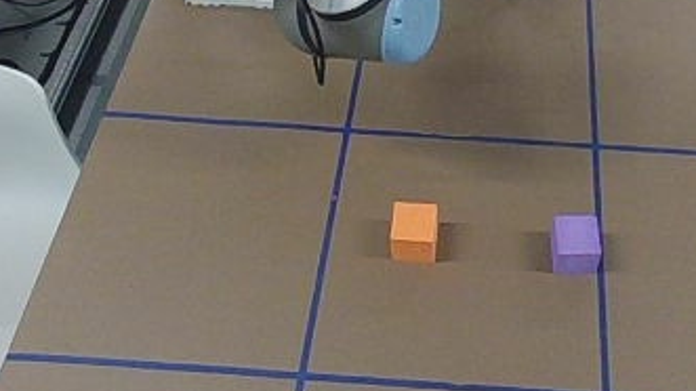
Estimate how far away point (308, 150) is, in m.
1.227
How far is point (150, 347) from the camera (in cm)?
103.9
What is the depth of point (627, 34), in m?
1.369
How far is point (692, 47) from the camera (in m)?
1.355
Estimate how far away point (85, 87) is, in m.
2.384
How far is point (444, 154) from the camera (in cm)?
122.2
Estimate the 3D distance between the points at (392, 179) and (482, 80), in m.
0.245
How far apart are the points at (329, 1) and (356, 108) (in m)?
0.422
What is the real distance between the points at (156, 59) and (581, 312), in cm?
82.9
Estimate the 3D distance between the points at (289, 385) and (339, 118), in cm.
44.0
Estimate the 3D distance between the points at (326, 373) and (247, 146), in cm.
39.9
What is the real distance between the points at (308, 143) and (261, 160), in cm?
7.6
